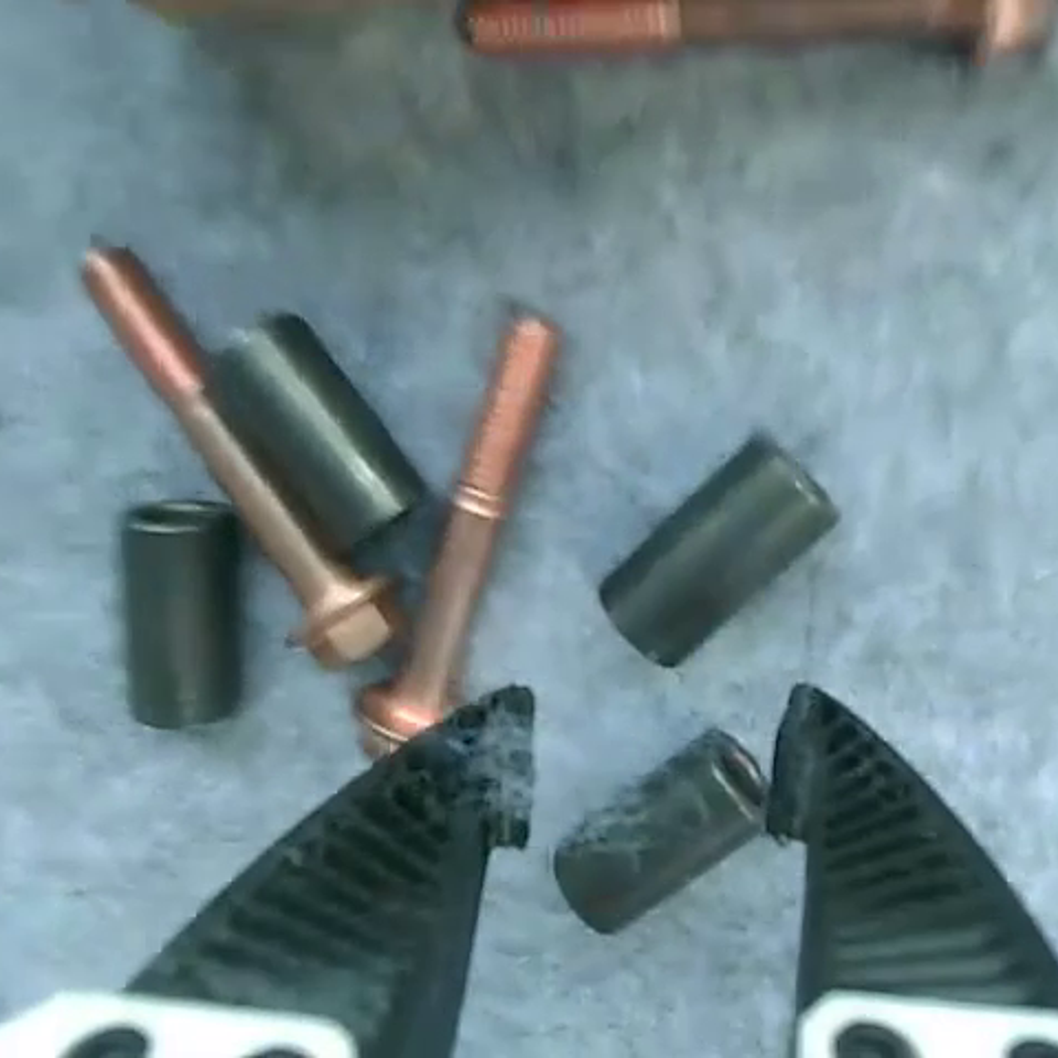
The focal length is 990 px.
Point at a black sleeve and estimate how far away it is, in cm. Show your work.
Position in the image: (660, 827)
Opposite edges: (565, 895), (758, 767)
Apparent span = sqrt((758 - 565)^2 + (895 - 767)^2) = 232 px
Real span: about 3.7 cm
Distance from the camera = focal length * real span / apparent span = 990 * 3.7 / 232 = 15.8 cm
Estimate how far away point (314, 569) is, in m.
0.153
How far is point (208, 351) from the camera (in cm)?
15.8
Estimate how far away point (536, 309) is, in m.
0.150
